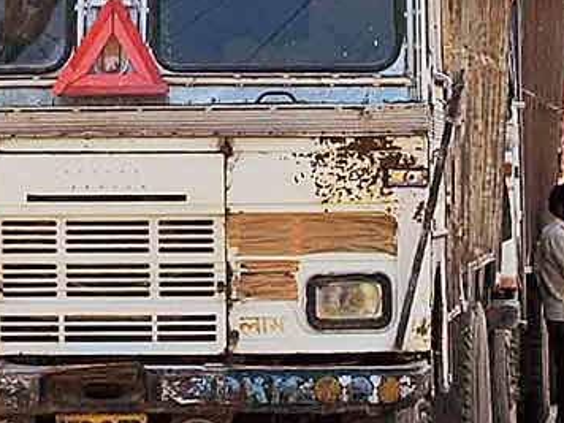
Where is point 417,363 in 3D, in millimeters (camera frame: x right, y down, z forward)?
(480, 538, 9529)

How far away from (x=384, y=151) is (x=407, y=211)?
9.1 inches

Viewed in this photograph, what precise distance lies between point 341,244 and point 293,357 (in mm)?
441

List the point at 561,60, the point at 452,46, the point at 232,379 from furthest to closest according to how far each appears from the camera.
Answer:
the point at 561,60, the point at 452,46, the point at 232,379

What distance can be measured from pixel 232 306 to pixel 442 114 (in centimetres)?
119

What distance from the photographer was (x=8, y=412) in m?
9.43

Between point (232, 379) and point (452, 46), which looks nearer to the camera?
point (232, 379)

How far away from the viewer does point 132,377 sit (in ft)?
30.8

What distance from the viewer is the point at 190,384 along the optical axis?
9.36 metres

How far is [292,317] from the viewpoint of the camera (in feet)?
31.1

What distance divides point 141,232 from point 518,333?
7734 mm

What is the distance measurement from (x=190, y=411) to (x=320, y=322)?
0.55m

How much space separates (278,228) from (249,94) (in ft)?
1.62

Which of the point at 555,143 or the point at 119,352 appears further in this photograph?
the point at 555,143

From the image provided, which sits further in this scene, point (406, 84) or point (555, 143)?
point (555, 143)

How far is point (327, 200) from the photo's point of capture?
9433 millimetres

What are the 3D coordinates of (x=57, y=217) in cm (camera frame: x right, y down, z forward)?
(-79, 2, 947)

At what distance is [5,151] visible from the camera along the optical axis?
9459mm

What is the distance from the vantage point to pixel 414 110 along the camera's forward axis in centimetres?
947

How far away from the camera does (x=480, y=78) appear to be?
1325 centimetres

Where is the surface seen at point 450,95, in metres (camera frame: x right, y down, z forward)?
(0.64, -0.44, 10.21)

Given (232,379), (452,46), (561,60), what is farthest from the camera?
(561,60)

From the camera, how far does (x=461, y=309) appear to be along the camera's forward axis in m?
12.2
